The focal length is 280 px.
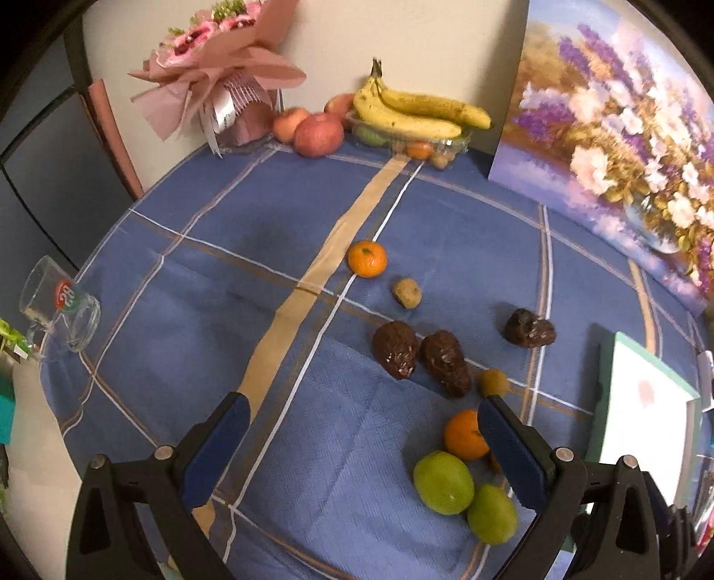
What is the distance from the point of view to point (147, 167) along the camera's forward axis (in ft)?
2.11

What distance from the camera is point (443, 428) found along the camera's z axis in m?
0.20

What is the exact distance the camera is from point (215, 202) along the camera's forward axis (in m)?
0.32

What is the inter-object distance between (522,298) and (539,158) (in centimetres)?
23.3

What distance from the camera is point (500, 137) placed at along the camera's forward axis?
0.30 metres

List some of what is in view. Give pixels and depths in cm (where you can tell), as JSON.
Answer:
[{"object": "flower painting", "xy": [624, 134]}, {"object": "pink bouquet", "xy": [223, 75]}, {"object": "yellow-green small fruit", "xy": [493, 382], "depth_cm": 19.6}, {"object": "blue checked tablecloth", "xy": [214, 286], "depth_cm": 25.5}, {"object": "small brown fruit", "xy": [406, 293], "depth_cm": 23.4}, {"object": "glass mug", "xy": [60, 308]}]

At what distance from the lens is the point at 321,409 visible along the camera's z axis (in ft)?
0.67

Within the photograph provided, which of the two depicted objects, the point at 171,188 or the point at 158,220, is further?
the point at 171,188

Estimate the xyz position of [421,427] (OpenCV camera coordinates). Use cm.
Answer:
(4.7, 8.9, 19.7)

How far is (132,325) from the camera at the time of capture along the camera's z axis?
0.23 metres

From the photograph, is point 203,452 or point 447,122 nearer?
point 203,452

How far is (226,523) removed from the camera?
0.497 ft

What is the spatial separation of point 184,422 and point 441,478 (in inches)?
8.36

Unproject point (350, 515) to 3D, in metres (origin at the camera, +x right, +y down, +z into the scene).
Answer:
(-0.008, 0.150, 0.164)

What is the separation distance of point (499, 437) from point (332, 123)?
424 mm

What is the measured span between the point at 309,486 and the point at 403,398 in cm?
10.2

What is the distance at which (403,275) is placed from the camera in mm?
261

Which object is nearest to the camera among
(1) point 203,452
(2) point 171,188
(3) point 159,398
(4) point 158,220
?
(1) point 203,452
